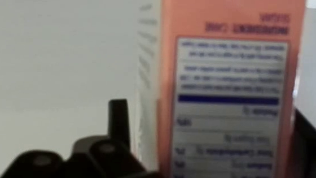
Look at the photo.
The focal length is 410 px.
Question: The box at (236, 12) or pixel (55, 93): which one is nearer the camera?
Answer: box at (236, 12)

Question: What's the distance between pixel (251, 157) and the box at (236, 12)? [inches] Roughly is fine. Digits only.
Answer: 2

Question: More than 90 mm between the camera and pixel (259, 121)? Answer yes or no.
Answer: yes

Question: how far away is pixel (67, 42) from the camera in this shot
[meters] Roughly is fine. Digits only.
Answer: 0.50

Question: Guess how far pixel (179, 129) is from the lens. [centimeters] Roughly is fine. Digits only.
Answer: 14

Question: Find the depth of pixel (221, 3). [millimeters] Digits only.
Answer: 131

